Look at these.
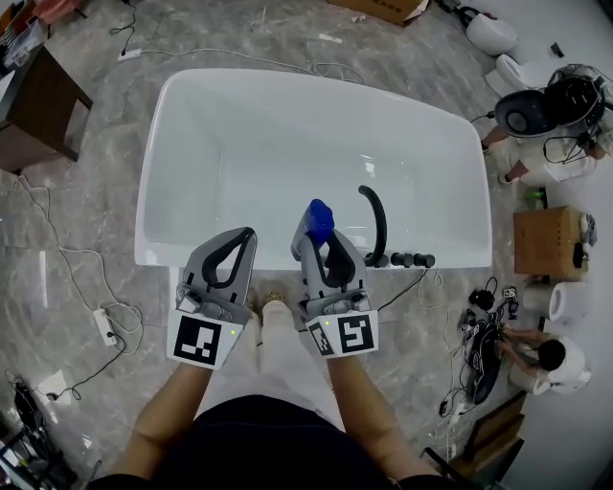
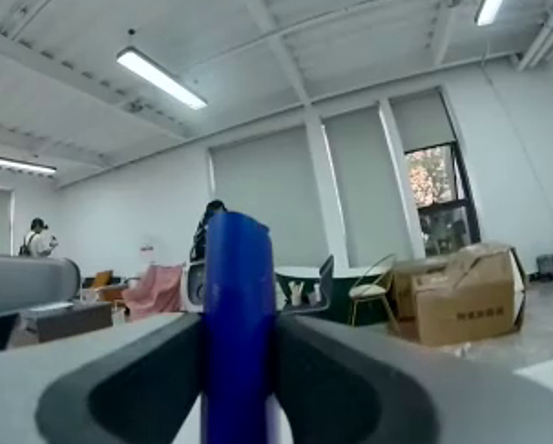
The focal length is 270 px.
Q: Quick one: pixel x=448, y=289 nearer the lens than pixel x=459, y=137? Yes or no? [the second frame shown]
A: Yes
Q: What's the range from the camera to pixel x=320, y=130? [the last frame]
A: 3.43 m
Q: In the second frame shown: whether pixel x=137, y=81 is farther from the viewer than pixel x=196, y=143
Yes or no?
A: No
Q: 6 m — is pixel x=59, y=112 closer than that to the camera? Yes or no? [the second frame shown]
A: Yes
